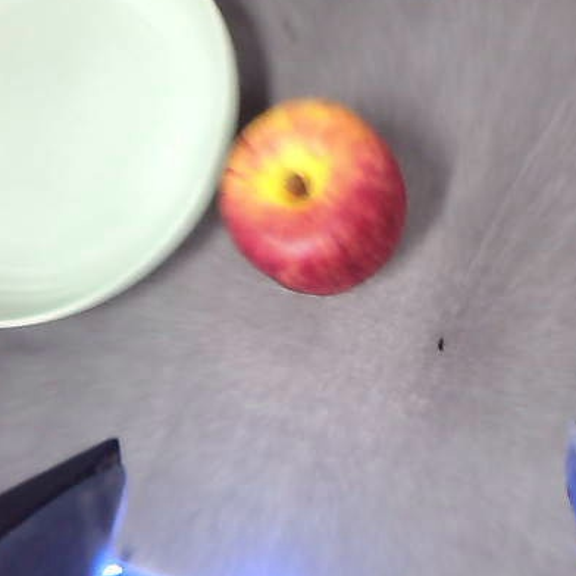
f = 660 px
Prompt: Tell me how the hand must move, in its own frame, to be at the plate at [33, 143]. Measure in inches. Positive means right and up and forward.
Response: [-5.9, 1.6, 8.2]

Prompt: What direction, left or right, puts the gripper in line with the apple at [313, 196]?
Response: left

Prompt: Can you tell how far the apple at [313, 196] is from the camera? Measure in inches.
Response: 9.4

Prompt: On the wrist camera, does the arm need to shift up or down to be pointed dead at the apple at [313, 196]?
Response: up

